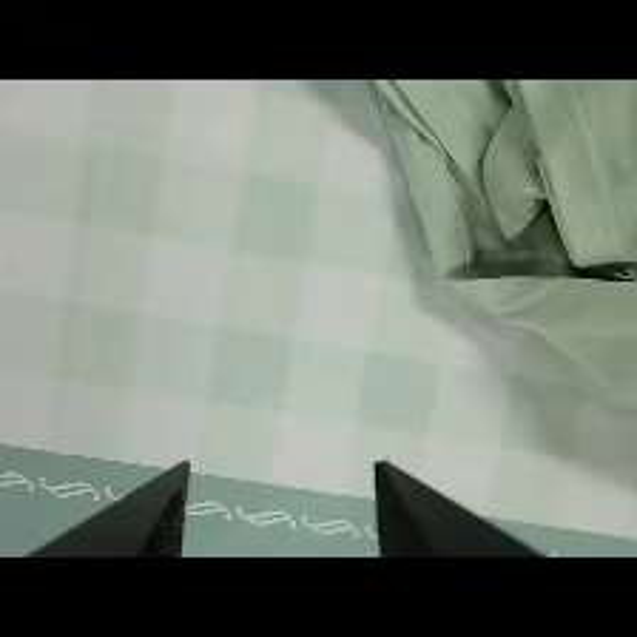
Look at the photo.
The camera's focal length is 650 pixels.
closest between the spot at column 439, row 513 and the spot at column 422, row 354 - the spot at column 439, row 513
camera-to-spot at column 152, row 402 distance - 35.2 centimetres
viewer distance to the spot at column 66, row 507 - 35.7 centimetres
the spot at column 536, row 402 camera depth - 36.5 centimetres
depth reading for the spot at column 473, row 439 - 36.6 centimetres
